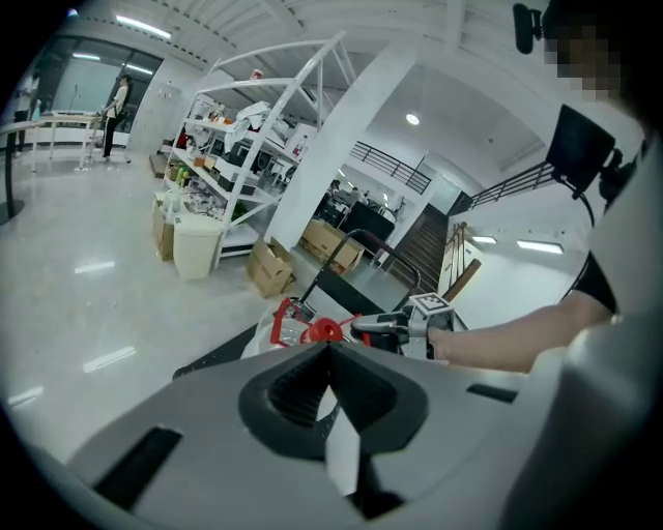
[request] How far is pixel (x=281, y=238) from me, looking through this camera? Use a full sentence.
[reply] From the viewpoint of this photo, pixel (x=281, y=238) is 1.384 m away.
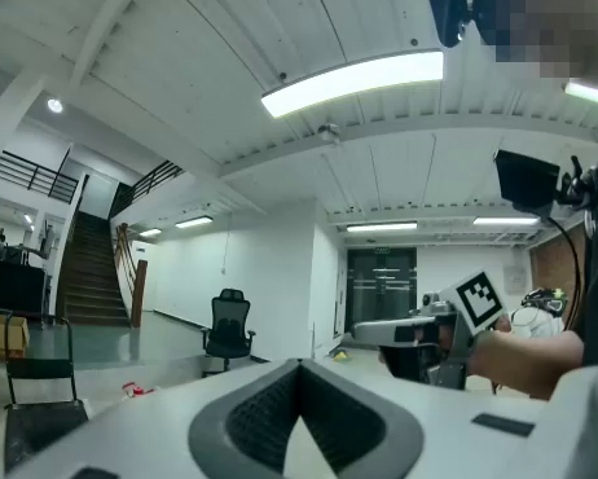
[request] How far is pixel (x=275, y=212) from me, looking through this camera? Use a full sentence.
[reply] From the viewpoint of this photo, pixel (x=275, y=212) is 3.664 m away.
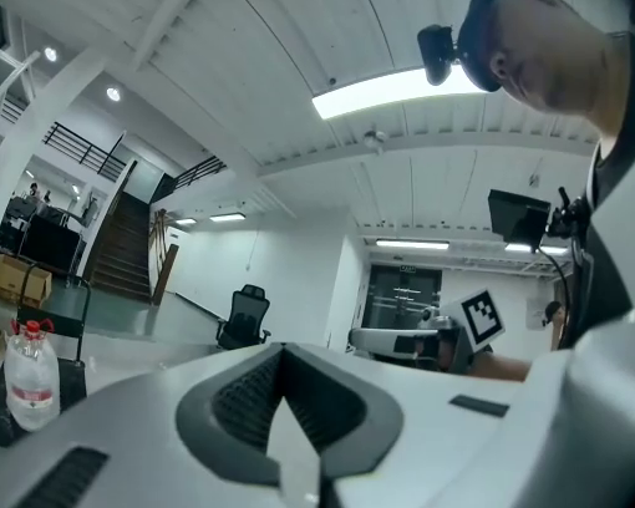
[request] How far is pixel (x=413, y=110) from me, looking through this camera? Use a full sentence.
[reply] From the viewpoint of this photo, pixel (x=413, y=110) is 1.408 m away.
